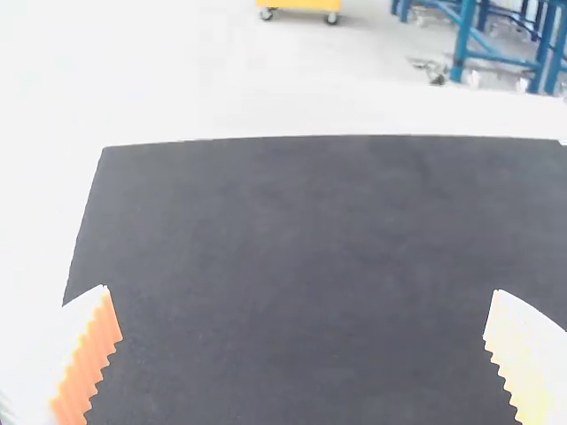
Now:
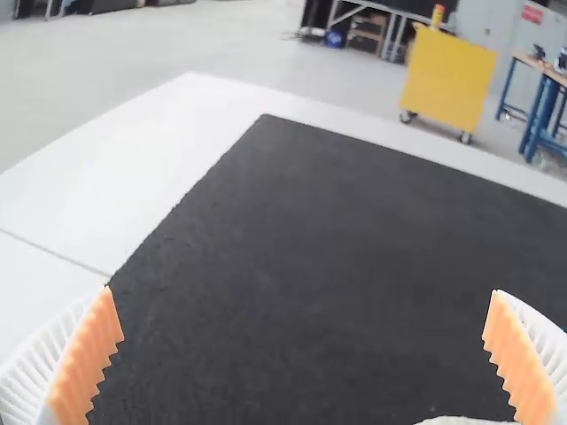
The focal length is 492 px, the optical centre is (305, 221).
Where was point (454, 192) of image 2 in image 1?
[312, 176]
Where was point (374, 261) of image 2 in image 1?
[241, 327]
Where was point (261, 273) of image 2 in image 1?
[145, 388]
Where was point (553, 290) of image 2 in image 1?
[437, 279]
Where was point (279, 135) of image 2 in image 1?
[122, 174]
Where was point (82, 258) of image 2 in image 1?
out of view
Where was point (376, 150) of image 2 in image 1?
[223, 149]
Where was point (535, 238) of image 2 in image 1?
[411, 205]
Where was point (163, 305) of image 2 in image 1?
out of view
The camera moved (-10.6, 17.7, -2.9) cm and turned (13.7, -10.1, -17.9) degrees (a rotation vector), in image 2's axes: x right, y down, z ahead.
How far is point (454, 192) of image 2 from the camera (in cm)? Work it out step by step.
Match in image 1: (312, 176)
Lens distortion: too large to triangulate
Depth ≈ 74.8 cm
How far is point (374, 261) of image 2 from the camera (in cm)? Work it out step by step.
Match in image 1: (241, 327)
Lens distortion: small
Without the rotation = (241, 327) rotated by (-13.7, 10.1, 17.9) degrees = (275, 442)
Disparity in y = 442 - 261 = 181 px
Pixels from centre = 442 - 221 = 221 px
Depth = (focal length · move down - pixels from centre · move ahead) / disparity = (492 · 17.7 - 221 · (-2.9)) / 181 = (8708.4 - (-640.9)) / 181 = 9349.3 / 181 = 51.7 cm
